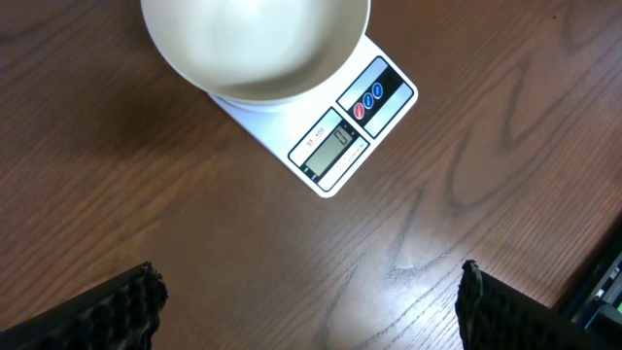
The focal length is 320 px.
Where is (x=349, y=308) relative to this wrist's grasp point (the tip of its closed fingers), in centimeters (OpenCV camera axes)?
(3.9, 10.4, 23.0)

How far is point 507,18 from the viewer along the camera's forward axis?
35.7cm

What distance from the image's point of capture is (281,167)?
327 millimetres

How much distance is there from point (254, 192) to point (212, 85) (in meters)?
0.113

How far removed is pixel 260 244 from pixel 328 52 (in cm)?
19.6

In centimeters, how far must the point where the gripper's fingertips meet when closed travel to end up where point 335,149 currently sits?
22.9

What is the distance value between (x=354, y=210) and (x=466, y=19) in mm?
250

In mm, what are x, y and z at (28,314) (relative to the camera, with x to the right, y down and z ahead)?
(-271, 133, 299)

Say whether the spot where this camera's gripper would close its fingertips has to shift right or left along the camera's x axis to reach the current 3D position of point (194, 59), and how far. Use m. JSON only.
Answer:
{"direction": "left", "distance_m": 0.099}

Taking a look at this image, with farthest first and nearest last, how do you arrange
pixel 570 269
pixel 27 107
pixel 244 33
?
1. pixel 570 269
2. pixel 27 107
3. pixel 244 33

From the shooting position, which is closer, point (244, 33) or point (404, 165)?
point (244, 33)

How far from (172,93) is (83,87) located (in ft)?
0.289

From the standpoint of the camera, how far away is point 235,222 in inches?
12.60

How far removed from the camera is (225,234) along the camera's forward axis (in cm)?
31.8

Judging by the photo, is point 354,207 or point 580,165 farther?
point 580,165

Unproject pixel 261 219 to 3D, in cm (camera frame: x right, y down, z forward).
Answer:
(-5.2, 4.5, 32.2)

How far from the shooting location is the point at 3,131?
30.5 cm

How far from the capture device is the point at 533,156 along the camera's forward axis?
0.351 metres

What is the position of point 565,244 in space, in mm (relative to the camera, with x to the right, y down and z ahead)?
(282, 78, 349)

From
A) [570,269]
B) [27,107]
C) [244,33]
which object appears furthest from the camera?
[570,269]

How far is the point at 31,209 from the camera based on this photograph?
304 millimetres

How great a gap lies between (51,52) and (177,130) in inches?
5.77

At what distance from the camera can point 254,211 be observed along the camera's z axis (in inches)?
12.68

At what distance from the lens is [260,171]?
1.065 ft

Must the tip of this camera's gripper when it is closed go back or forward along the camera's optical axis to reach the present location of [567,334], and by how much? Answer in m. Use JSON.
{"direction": "back", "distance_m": 0.035}

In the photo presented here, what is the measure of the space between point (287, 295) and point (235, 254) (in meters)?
0.067

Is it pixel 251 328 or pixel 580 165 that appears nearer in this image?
pixel 251 328
